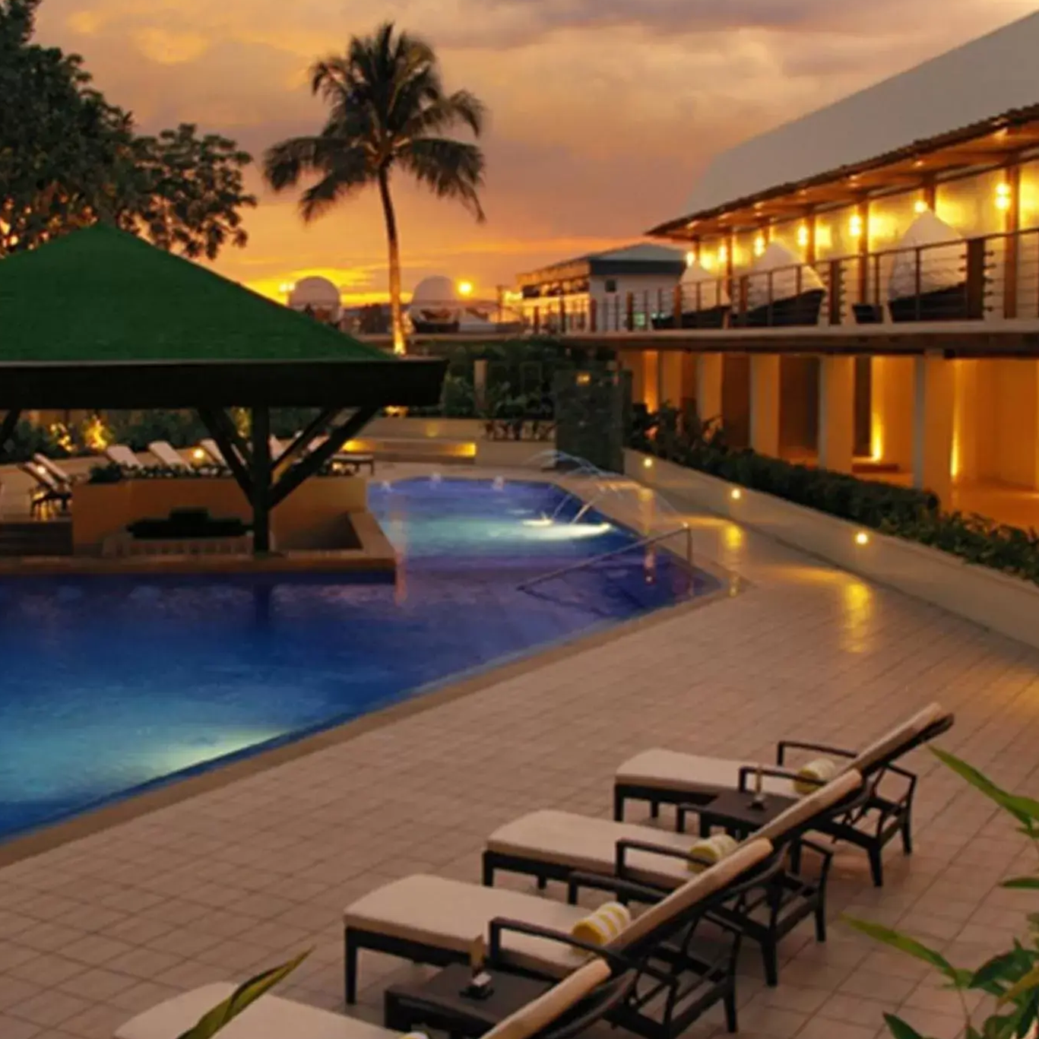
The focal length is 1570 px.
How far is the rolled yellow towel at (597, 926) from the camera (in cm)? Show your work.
Edge pixels: (577, 941), (628, 908)
Physical span ≈ 26.1 cm
Span in the image = √((628 − 577)² + (941 − 908)²) = 61 px
Distance = focal length × physical span ÷ span in the image = 1570 × 26.1 ÷ 61 = 671.8 cm
